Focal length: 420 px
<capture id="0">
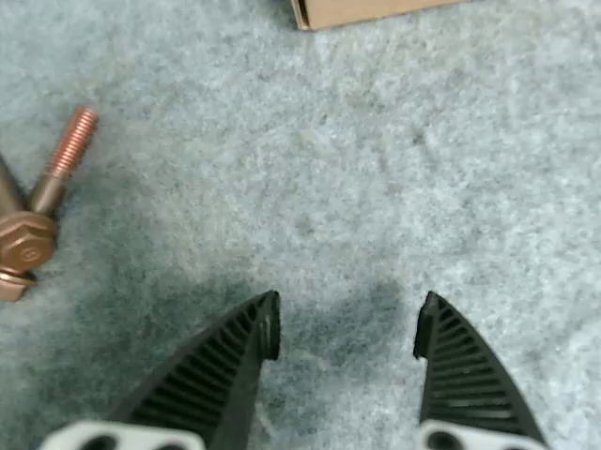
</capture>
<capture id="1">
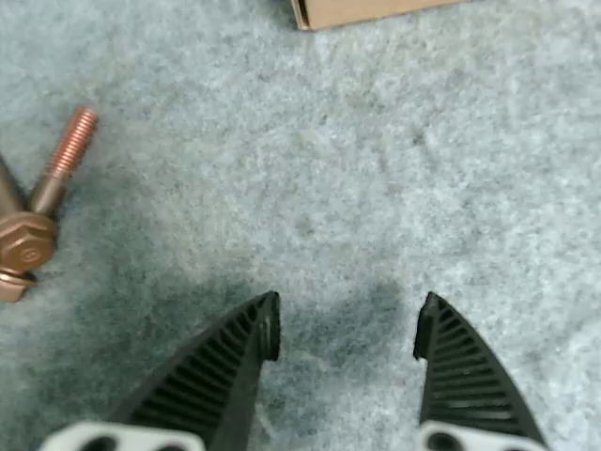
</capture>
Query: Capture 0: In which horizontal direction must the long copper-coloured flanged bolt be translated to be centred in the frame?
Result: right
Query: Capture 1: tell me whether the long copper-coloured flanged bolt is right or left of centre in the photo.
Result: left
